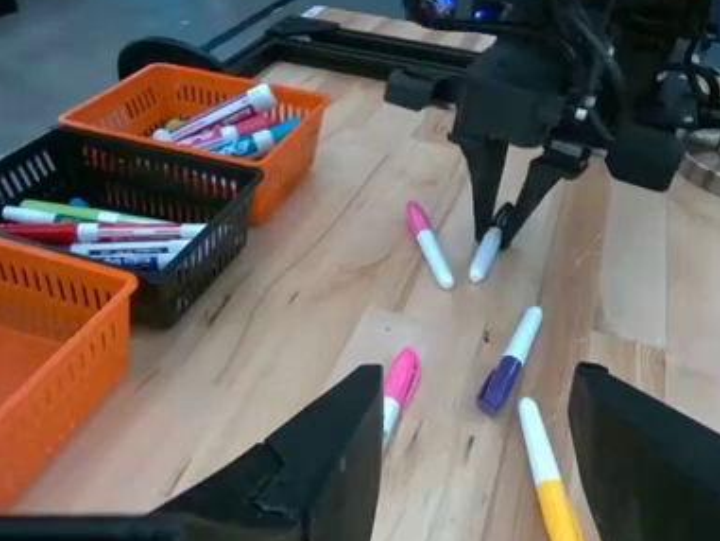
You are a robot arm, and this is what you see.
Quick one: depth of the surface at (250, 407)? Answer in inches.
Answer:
I'd estimate 12.3 inches.
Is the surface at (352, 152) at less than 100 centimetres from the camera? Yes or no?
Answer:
Yes.
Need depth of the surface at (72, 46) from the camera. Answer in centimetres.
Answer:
Depth: 294.8 centimetres.
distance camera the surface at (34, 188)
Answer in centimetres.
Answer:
41.3 centimetres from the camera.
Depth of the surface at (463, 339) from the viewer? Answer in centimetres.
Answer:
The surface at (463, 339) sits about 34.8 centimetres away.
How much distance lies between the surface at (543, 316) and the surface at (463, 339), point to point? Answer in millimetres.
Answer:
It comes to 54 millimetres.
